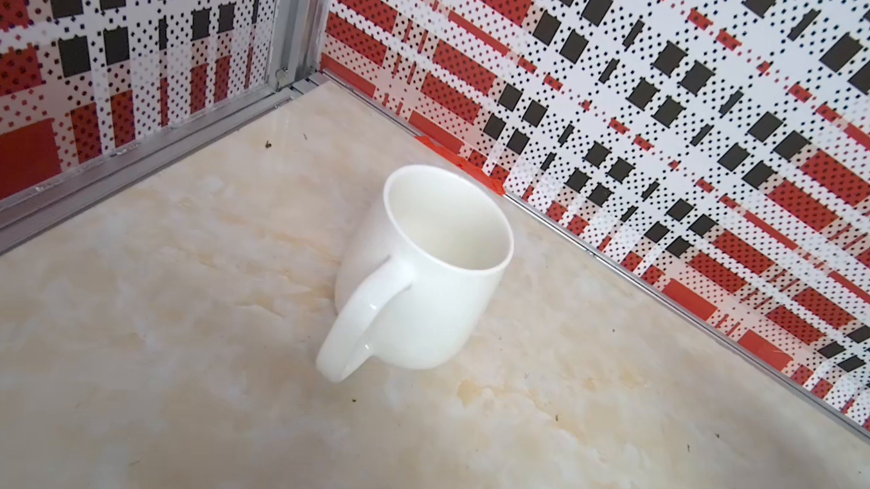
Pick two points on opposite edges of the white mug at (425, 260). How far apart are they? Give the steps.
Real size ≈ 11.5 cm
Opposite edges: (377, 357), (466, 179)
Apparent size = √((466 − 377)² + (357 − 179)²) = 199 px
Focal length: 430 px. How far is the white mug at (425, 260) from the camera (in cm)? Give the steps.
Distance = focal length × real size ÷ apparent size = 430 × 11.5 ÷ 199 = 24.8 cm
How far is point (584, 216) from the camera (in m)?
0.516
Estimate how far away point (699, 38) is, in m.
0.379
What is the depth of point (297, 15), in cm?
42.4
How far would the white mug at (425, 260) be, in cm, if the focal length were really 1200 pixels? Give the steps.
Distance = focal length × real size ÷ apparent size = 1200 × 11.5 ÷ 199 = 69.3 cm
